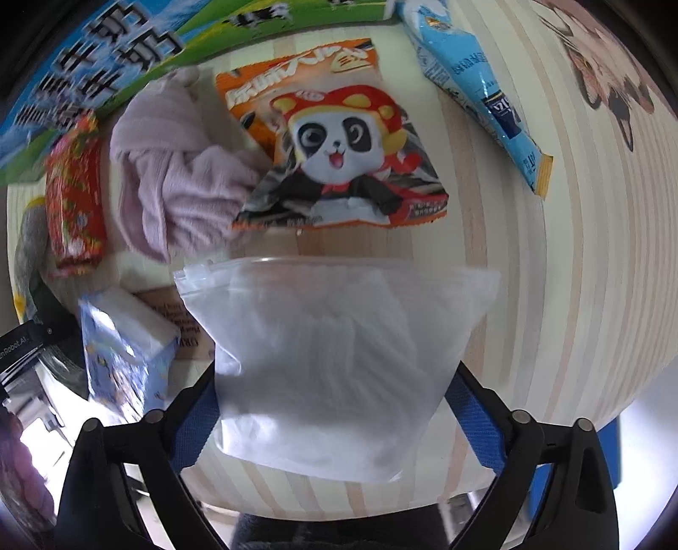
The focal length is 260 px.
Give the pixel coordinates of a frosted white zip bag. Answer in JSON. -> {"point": [334, 360]}
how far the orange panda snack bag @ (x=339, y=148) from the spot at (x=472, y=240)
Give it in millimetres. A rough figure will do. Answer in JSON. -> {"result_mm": 58}
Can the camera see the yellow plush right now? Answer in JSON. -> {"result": false}
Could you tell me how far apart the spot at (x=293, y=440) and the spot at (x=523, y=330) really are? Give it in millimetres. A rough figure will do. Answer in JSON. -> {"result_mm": 111}
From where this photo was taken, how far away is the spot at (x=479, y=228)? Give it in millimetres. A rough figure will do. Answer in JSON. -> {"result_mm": 87}
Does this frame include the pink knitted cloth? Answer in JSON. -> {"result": true}
